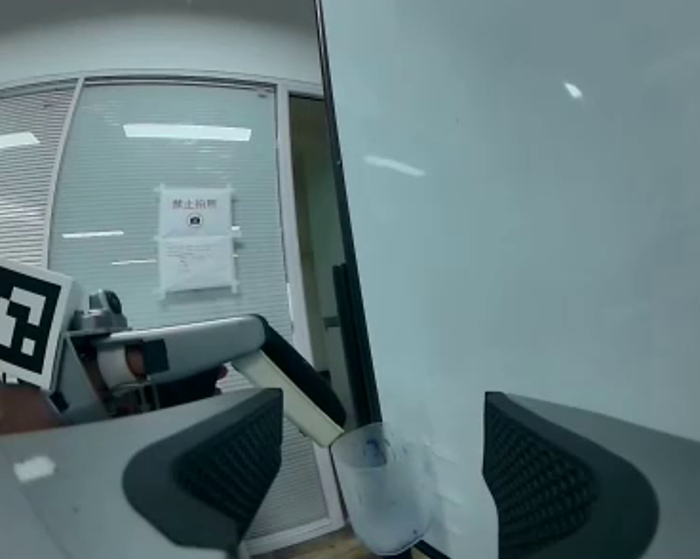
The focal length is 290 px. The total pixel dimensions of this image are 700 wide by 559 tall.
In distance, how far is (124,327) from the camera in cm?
19.2

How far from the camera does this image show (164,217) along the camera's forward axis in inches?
44.91

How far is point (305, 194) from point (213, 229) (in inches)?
18.72

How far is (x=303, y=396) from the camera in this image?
0.651ft

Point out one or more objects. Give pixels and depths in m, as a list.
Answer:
- whiteboard box (383,491): 0.198 m

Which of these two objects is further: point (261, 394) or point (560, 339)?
point (560, 339)

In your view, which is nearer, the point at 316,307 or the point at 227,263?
the point at 227,263

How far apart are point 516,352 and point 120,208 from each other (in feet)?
4.87

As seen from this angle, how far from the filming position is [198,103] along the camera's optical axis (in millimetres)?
1256

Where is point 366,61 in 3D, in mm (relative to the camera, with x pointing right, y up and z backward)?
(13, 226, -253)

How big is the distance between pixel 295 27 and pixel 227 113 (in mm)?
886

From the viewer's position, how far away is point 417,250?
0.718ft

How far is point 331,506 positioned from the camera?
1.23m

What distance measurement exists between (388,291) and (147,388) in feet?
0.66

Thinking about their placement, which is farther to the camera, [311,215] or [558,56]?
[311,215]

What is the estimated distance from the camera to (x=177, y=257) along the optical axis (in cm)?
114.7

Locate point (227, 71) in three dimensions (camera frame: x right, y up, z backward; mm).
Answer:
(-704, 1134, -1321)

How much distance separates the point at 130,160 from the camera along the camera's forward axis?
110.7 centimetres
